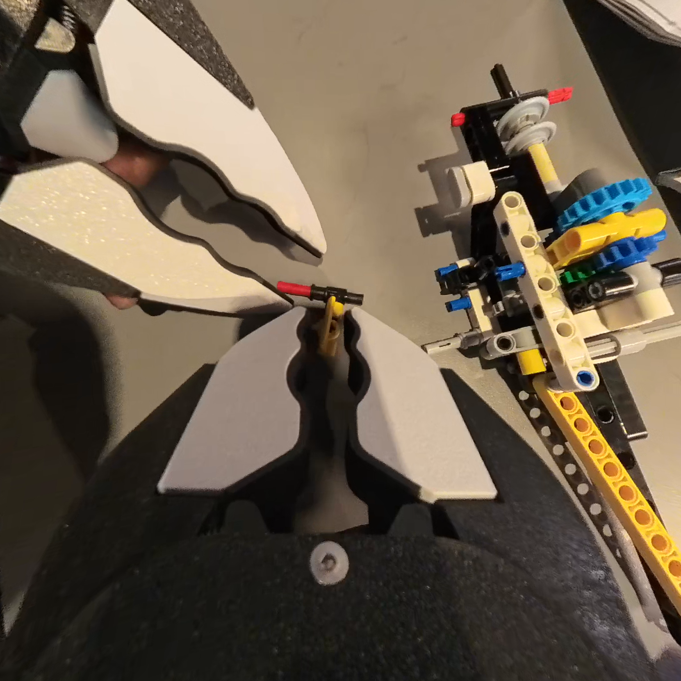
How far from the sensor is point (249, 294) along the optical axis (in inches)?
4.82

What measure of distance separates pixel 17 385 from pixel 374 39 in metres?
0.258

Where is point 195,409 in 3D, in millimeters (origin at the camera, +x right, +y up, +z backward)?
(-36, -17, -79)

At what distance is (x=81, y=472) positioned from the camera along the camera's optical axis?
143mm

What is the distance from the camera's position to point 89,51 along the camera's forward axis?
3.30 inches

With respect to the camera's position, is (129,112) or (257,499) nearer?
(257,499)

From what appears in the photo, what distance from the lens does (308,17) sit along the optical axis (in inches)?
7.33

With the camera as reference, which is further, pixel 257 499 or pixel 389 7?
pixel 389 7

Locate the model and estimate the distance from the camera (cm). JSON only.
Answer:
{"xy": [553, 263], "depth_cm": 11.4}

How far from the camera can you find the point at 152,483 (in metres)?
0.063

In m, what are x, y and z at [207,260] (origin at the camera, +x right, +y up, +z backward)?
(-0.047, 0.028, -0.112)

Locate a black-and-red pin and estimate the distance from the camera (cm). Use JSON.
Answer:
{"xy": [319, 290], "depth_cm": 14.9}

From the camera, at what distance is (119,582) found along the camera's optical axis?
47 mm

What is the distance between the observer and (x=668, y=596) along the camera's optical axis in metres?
0.114

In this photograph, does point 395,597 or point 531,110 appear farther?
point 531,110

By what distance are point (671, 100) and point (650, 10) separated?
0.141 ft

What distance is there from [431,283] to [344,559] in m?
0.126

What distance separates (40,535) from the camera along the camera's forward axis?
0.138 metres

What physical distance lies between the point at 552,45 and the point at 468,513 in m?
0.237
